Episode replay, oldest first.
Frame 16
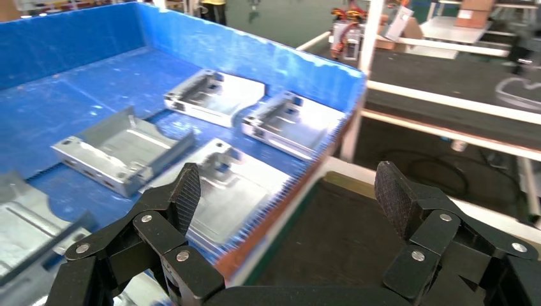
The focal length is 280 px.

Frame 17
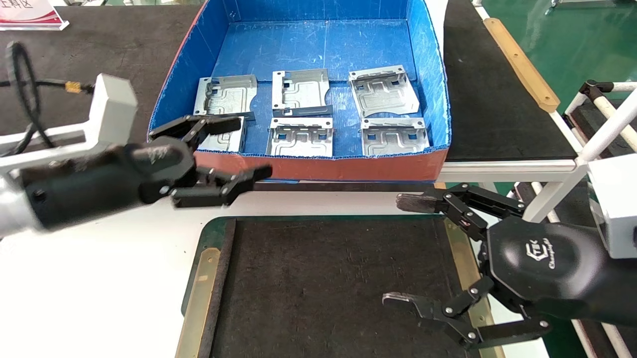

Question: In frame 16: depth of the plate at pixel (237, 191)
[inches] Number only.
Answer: 12.1

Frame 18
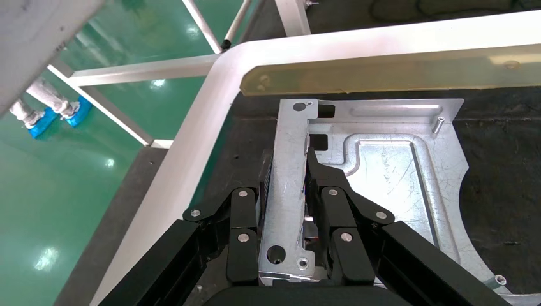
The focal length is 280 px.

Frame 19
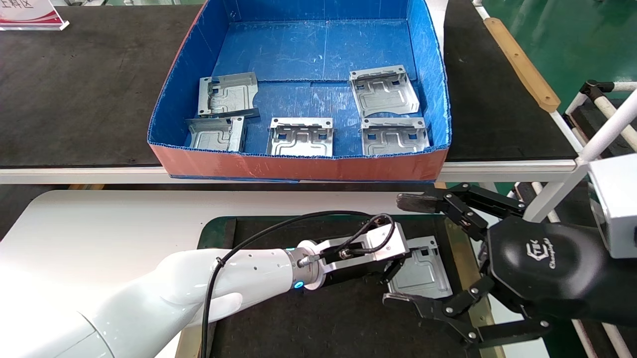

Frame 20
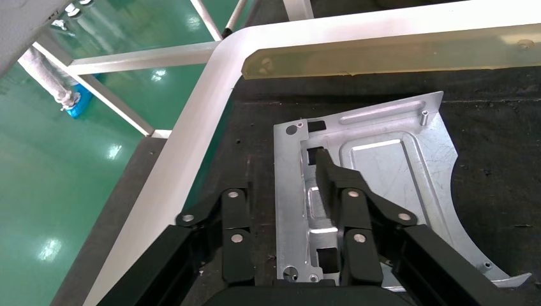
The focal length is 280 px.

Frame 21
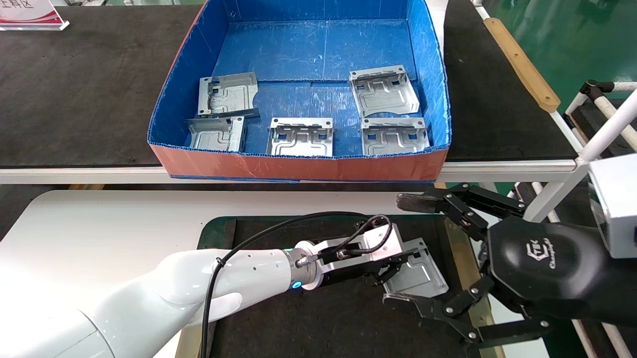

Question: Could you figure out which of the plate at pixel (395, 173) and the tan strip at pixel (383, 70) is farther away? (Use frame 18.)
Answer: tan strip

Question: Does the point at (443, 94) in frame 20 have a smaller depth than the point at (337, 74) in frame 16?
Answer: yes

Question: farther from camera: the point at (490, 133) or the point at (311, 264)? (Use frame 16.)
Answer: point at (490, 133)

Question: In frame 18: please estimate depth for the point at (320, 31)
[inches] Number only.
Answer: 37.4

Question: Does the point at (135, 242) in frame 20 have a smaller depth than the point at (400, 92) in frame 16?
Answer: yes

